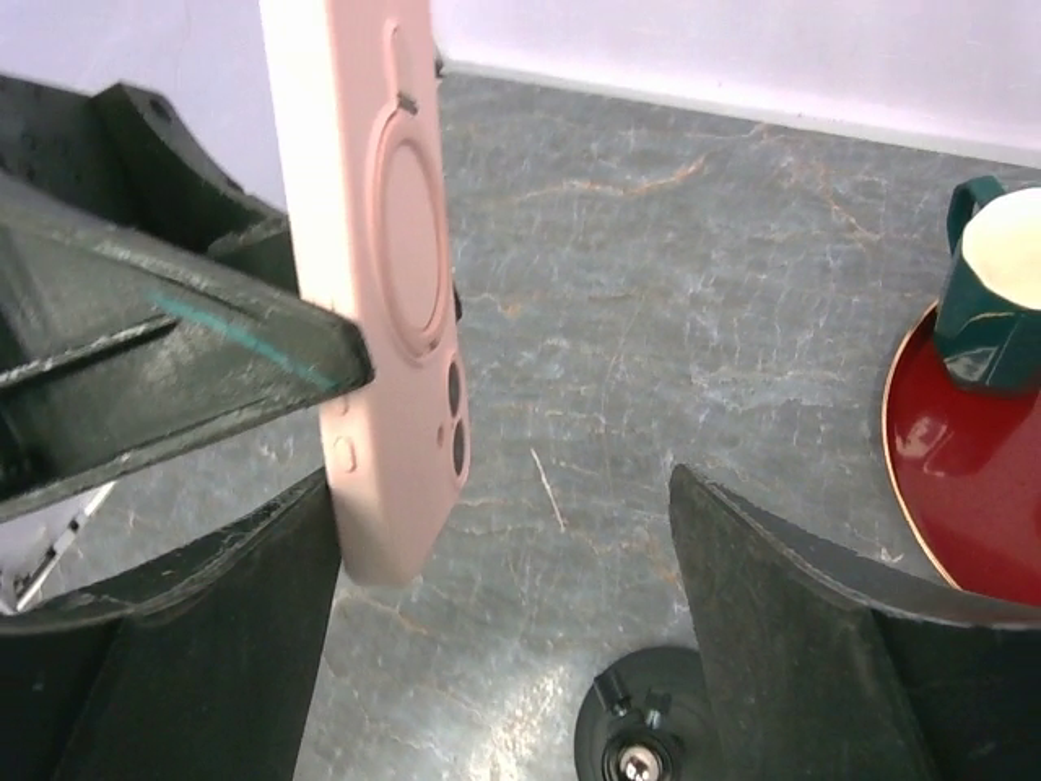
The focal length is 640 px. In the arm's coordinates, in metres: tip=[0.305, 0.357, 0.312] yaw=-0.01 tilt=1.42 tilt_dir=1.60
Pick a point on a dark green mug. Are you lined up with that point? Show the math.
Dark green mug: at (999, 293)
Going straight down, the gripper lands at: (647, 662)
Offset right in the picture ≈ 0.208 m
Offset up in the picture ≈ 0.148 m
Picture right, in the arm's axes = (cos(yaw), sin(yaw)) = (cos(-0.01), sin(-0.01)) = (1.000, -0.010)
Picture up, in the arm's axes = (-sin(yaw), cos(yaw)) = (0.010, 1.000)
Move = offset right * picture right + offset up * picture up = 0.208 * (1.000, -0.010) + 0.148 * (0.010, 1.000) = (0.209, 0.146) m
Target = tip + move = (0.305, 0.357) + (0.209, 0.146) = (0.514, 0.503) m
Length of the move = sqrt(0.209^2 + 0.146^2) = 0.255 m
Lined up (within 0.02 m)? 0.255 >= 0.02, so no
